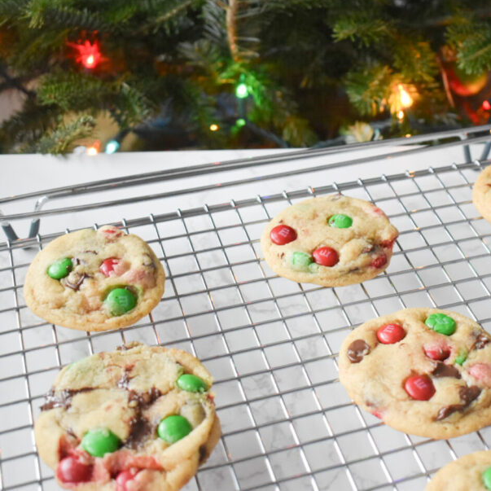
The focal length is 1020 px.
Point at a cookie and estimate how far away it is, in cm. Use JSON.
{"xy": [427, 373], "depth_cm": 39.0}
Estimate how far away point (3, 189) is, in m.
0.49
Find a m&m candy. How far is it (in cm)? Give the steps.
Pixel: (100, 442)
Edge pixels: (81, 443), (120, 441)
Span in the image = sqrt((120 - 81)^2 + (443 - 441)^2) = 39 px
Actual span: about 1.4 cm
Distance from the camera = focal length * actual span / span in the image = 1020 * 1.4 / 39 = 36.6 cm
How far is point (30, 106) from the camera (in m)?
0.51
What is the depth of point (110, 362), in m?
0.39
